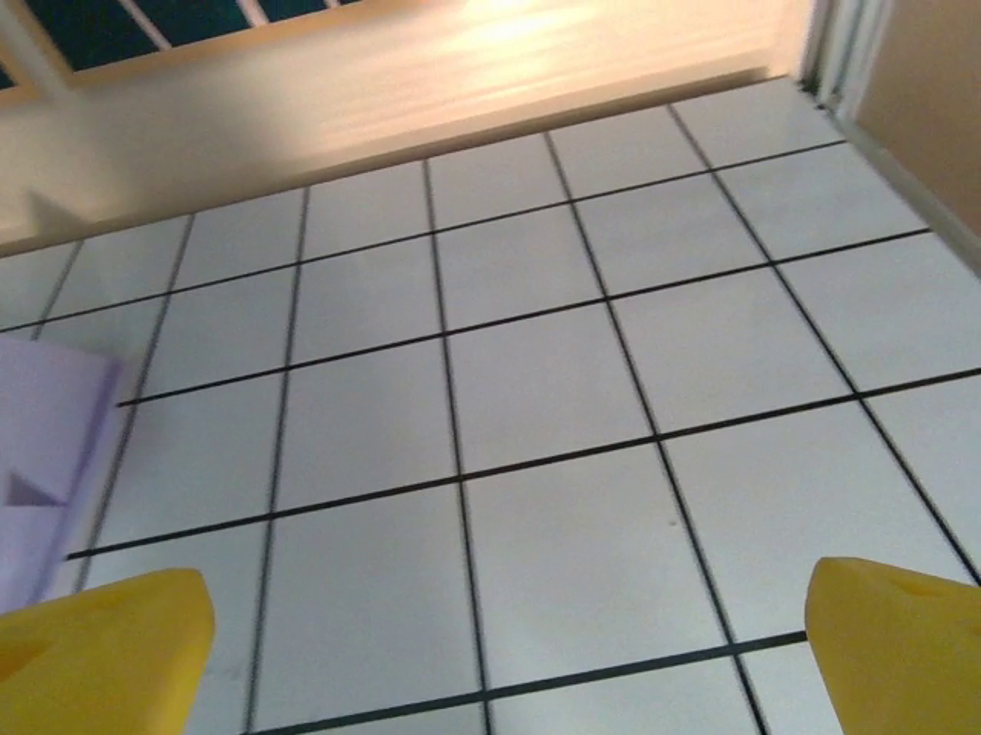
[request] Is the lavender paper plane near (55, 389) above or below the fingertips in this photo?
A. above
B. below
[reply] A
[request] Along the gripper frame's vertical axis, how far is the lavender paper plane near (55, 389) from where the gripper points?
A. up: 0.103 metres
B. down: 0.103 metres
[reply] B
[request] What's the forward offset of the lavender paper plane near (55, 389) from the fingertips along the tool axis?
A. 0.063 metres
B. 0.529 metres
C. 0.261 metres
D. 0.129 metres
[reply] C
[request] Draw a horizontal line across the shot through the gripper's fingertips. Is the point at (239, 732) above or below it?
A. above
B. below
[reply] B
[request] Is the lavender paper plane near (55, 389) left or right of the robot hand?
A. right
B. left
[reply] B
